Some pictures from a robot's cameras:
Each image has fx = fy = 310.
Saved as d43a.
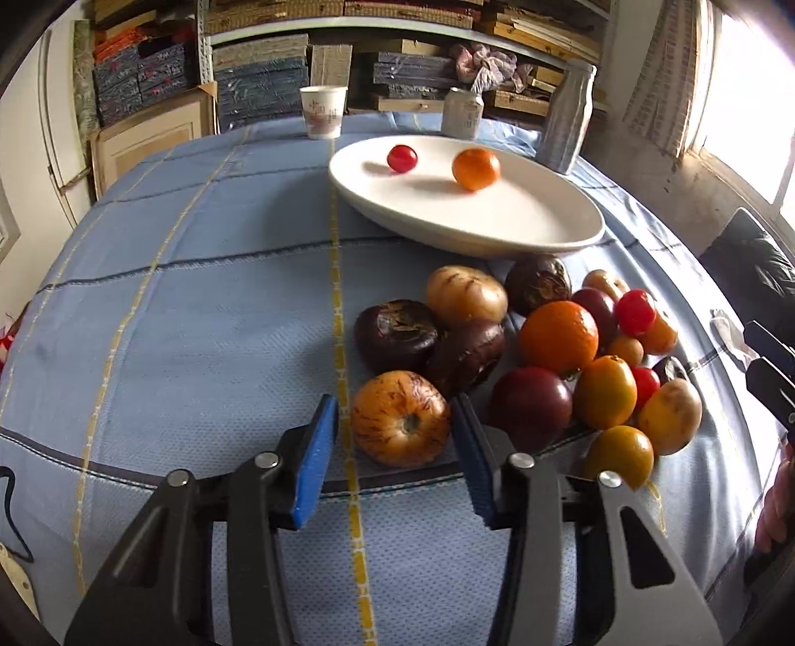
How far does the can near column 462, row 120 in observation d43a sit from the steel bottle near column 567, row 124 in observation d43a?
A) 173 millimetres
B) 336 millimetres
A
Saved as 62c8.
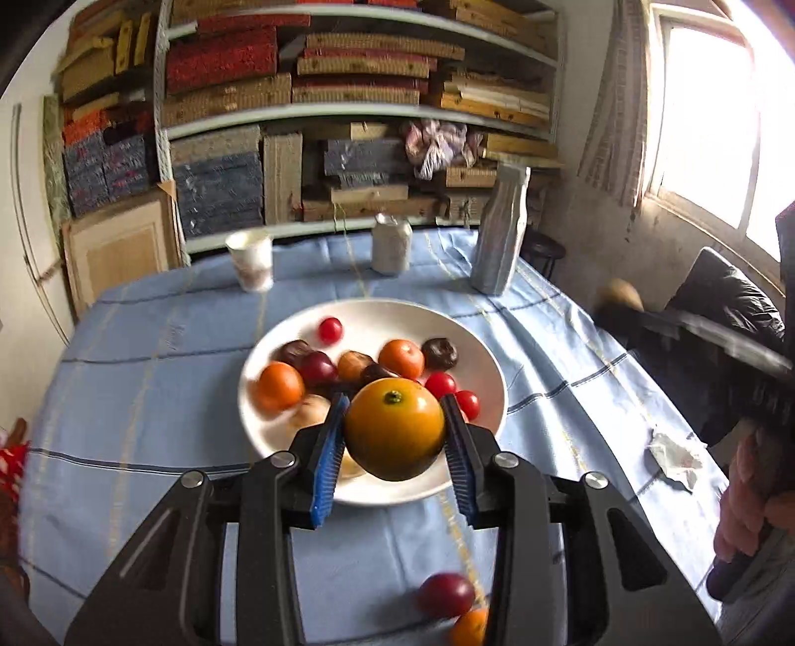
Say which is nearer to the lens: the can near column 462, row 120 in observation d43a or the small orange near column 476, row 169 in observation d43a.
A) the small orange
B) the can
A
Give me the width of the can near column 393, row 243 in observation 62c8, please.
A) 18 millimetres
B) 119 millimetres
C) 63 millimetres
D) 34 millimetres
C
